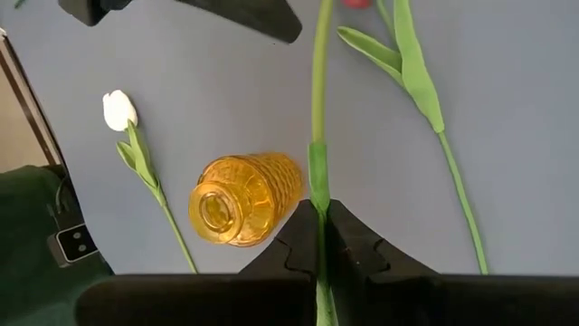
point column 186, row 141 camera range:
32.5 cm
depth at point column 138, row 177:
36.4 cm
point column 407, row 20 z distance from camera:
21.9 cm
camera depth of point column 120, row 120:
33.3 cm
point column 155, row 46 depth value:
31.8 cm
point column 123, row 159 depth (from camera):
36.7 cm
